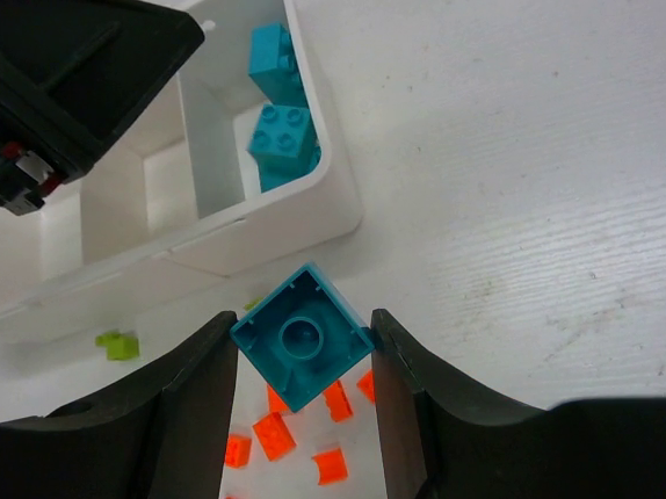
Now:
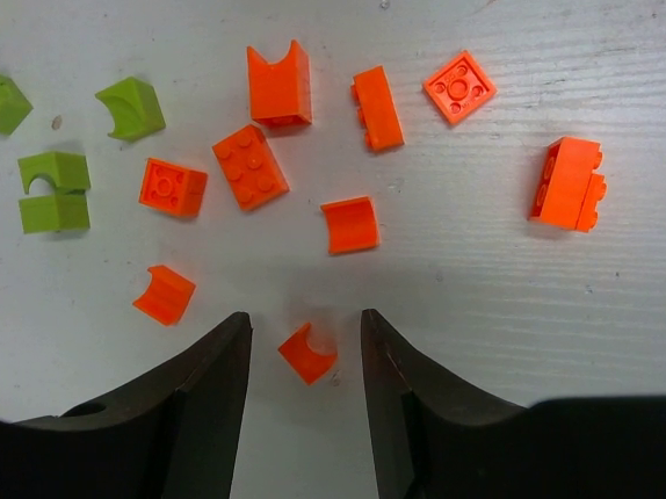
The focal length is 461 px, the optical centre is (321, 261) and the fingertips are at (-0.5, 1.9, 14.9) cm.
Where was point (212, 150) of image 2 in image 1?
[252, 427]
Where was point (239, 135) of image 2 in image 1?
[267, 417]
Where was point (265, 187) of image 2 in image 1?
[282, 445]
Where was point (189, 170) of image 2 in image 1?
[240, 441]
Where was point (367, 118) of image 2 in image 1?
[329, 403]
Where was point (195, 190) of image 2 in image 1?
[244, 451]
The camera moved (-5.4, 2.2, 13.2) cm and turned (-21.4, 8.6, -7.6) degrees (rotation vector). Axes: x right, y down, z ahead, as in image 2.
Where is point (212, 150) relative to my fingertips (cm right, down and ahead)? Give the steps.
Match in image 1: (252, 427)
Lens distortion: small
Without the rotation = (252, 427) rotated by (21.4, -8.6, 7.6) degrees = (175, 236)
Shift in y = 236 - 150 = 86 px
Pixels from centre = 236 - 261 = -25 px
Depth = (focal length * move down - pixels from centre * move ahead) / shift = (461 * 2.2 - (-25) * 13.2) / 86 = (1014.2 - (-330)) / 86 = 1344.2 / 86 = 15.6 cm
Right of the camera = (x - centre x) * depth / focal length = (212 - 321) * 15.6 / 461 = -3.7 cm
Down from the camera = (y - centre y) * depth / focal length = (150 - 261) * 15.6 / 461 = -3.8 cm
Offset = (right, down, depth) - fingertips = (-3.7, -3.8, 15.6) - (-0.5, 1.9, 14.9) = (-3.2, -5.7, 0.7) cm
If I closed now, would that point be between the fingertips? no
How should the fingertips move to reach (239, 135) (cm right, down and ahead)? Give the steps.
Match in image 1: (267, 417)
Lens distortion: small
Without the rotation = (267, 417) rotated by (21.4, -8.6, 7.6) degrees = (190, 229)
Shift in y = 229 - 135 = 94 px
Pixels from centre = 229 - 261 = -32 px
Depth = (focal length * move down - pixels from centre * move ahead) / shift = (461 * 2.2 - (-32) * 13.2) / 94 = (1014.2 - (-422.4)) / 94 = 1436.6 / 94 = 15.3 cm
Right of the camera = (x - centre x) * depth / focal length = (239 - 321) * 15.3 / 461 = -2.7 cm
Down from the camera = (y - centre y) * depth / focal length = (135 - 261) * 15.3 / 461 = -4.2 cm
Offset = (right, down, depth) - fingertips = (-2.7, -4.2, 15.3) - (-0.5, 1.9, 14.9) = (-2.2, -6.1, 0.4) cm
If I closed now, would that point be between the fingertips? no
